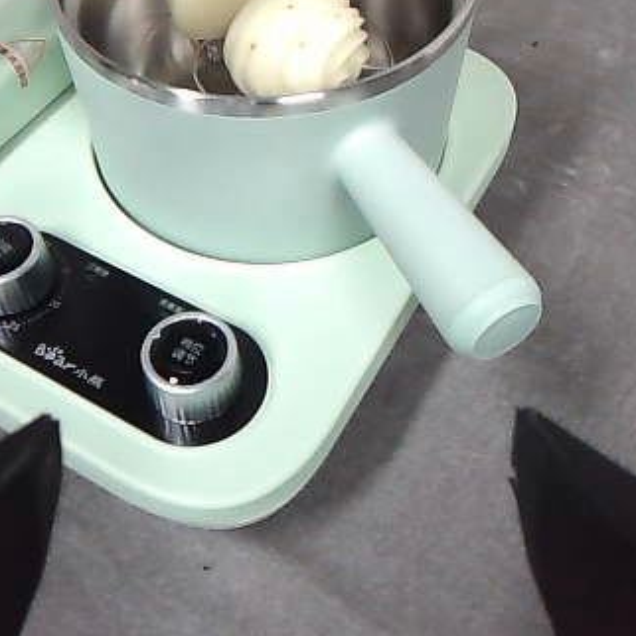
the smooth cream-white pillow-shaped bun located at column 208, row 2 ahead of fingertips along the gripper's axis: 0.261 m
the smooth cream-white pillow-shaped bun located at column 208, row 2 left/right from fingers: 0.030 m left
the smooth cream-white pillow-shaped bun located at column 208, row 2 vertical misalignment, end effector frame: 0.027 m up
